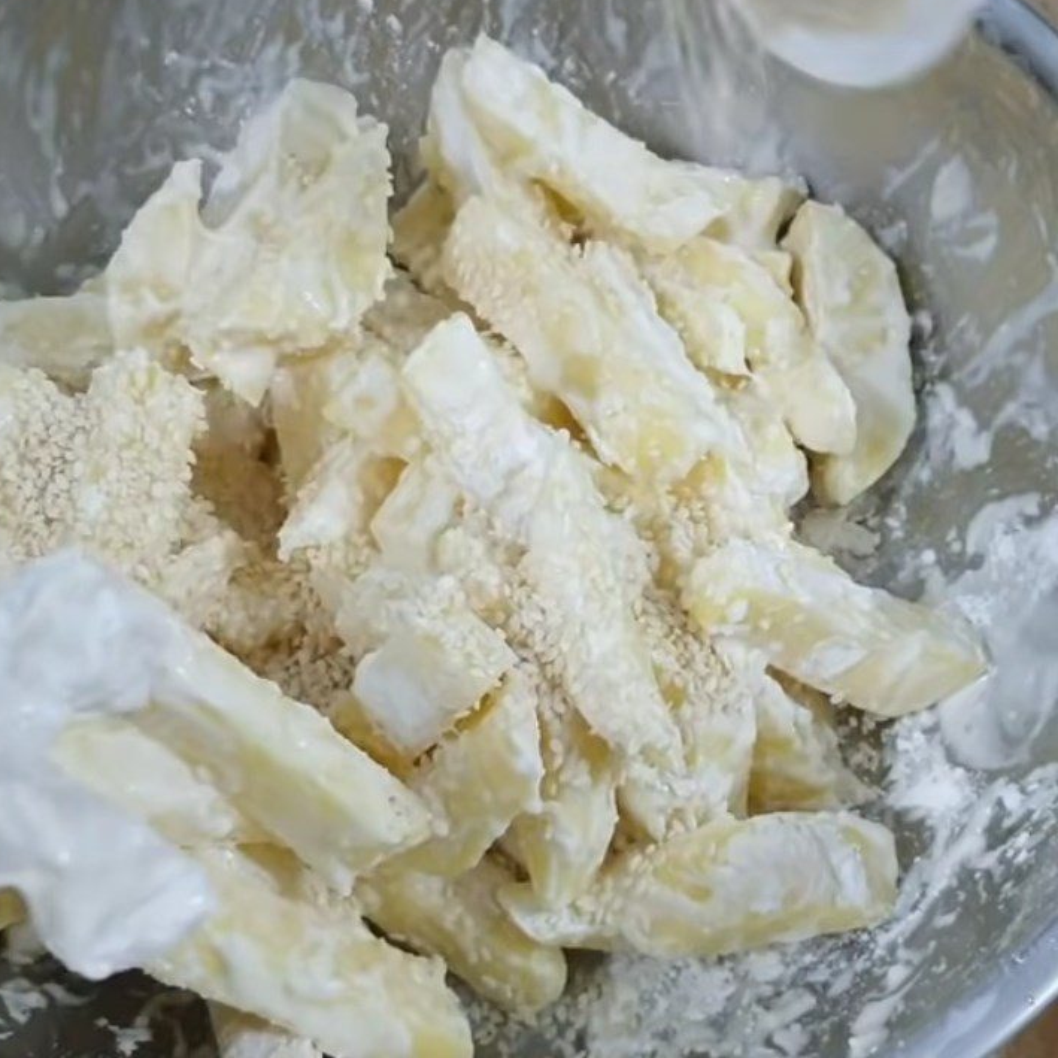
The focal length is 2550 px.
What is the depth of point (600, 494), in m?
0.454
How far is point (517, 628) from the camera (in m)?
0.437
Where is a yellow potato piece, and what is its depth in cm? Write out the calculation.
Position in the image: (551, 536)
Edges: (439, 326), (672, 760)
Size in pixels = √((672 − 439)² + (760 − 326)²) = 493 px
Actual size ≈ 8.5 cm
Distance from the camera = focal length × actual size ÷ size in pixels = 2550 × 8.5 ÷ 493 = 44.0 cm
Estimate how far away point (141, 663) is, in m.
0.403
